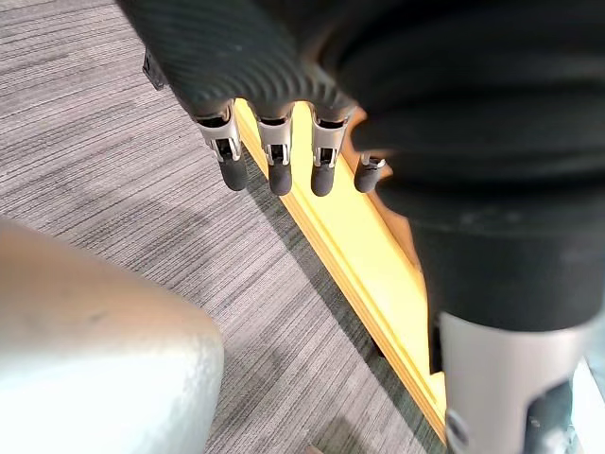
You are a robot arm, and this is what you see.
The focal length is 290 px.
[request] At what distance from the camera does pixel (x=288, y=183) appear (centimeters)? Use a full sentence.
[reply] From where the picture was taken, pixel (x=288, y=183) is about 17 cm away.
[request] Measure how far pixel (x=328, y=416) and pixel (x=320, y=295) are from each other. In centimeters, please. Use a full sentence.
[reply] Going straight from pixel (x=328, y=416) to pixel (x=320, y=295) covers 26 cm.
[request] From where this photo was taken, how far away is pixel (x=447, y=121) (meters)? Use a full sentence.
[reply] Along the camera's viewing axis, pixel (x=447, y=121) is 0.05 m out.
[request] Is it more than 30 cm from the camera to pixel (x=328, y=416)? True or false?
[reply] true
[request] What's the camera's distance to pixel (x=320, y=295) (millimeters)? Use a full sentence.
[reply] In camera coordinates, pixel (x=320, y=295) has a depth of 663 mm.
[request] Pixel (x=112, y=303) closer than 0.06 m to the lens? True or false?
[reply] false
